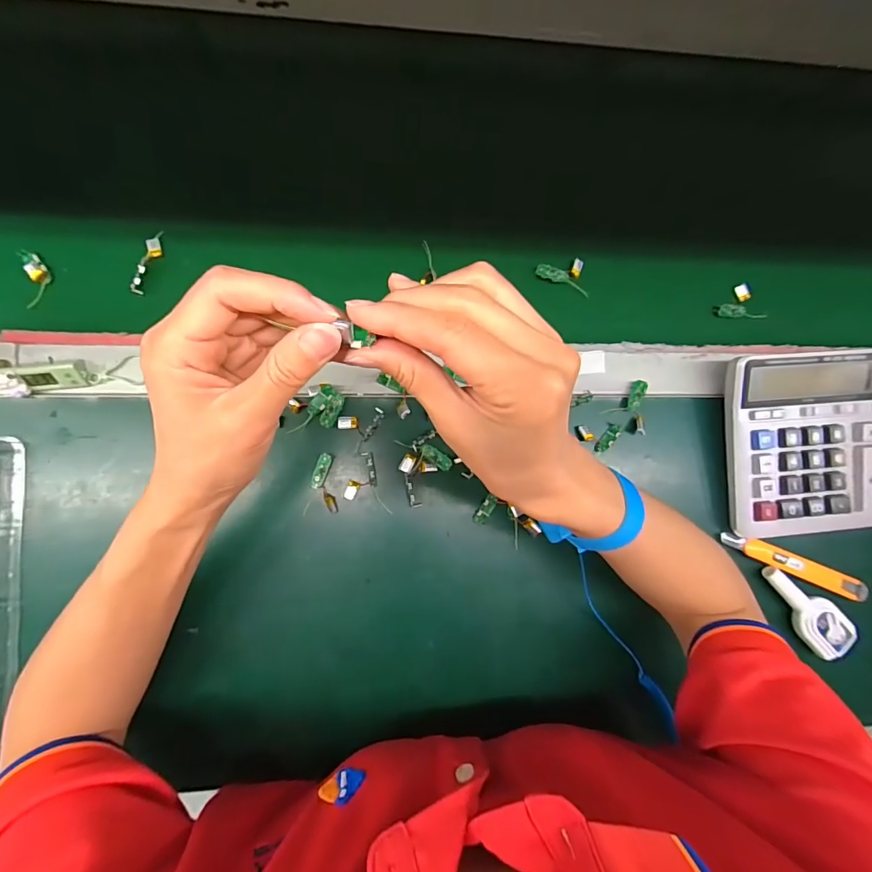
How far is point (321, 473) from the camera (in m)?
0.368
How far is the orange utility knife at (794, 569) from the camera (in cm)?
41.2
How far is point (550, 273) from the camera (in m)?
0.416
